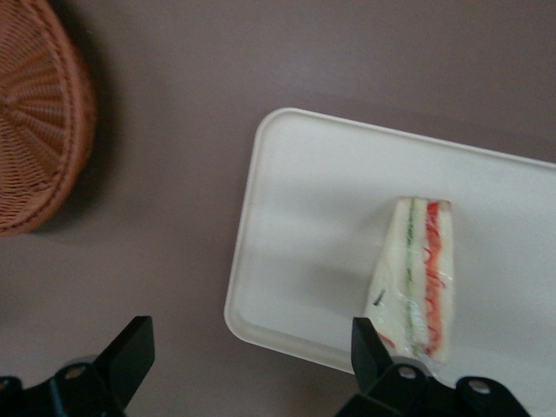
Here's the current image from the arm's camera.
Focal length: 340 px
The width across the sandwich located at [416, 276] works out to 69 millimetres.
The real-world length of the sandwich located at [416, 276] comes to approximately 138 millimetres.
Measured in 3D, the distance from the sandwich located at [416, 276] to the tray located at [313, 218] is 115 millimetres.
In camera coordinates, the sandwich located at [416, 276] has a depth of 280 millimetres.
